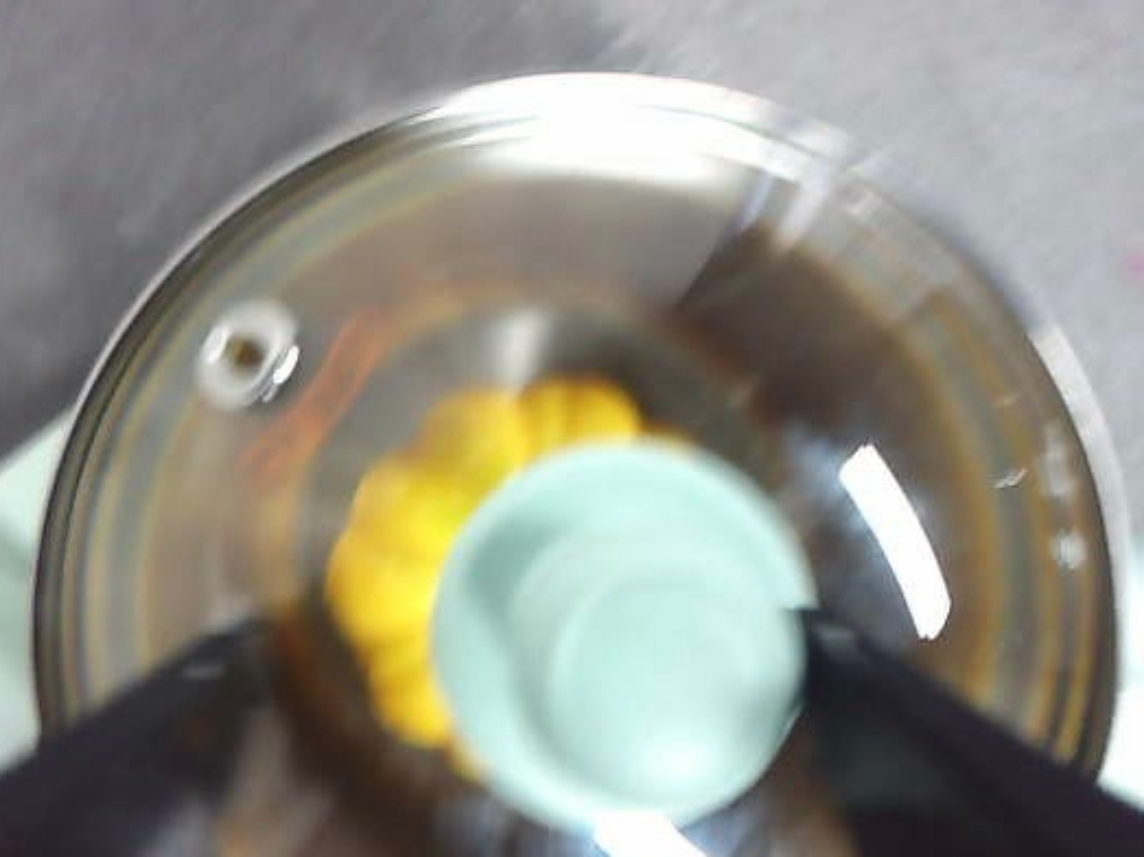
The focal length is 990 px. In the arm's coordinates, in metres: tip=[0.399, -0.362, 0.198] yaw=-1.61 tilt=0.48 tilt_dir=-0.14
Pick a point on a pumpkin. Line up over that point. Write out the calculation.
Pumpkin: at (388, 545)
Spot straight below the gripper: (538, 642)
Error right in the image ≈ -0.023 m
Error up in the image ≈ 0.011 m
Image right, in the arm's axes = (cos(yaw), sin(yaw)) = (cos(-1.61), sin(-1.61)) = (-0.039, -0.999)
Image up, in the arm's axes = (-sin(yaw), cos(yaw)) = (0.999, -0.039)
Move = error right · image right + error up · image up = -0.023 · (-0.039, -0.999) + 0.011 · (0.999, -0.039) = (0.012, 0.023) m
Target = tip + move = (0.399, -0.362) + (0.012, 0.023) = (0.411, -0.339) m
Distance to move = √(0.012² + 0.023²) = 0.026 m
Already lined up (within 0.02 m)? 0.026 ≥ 0.02, so no
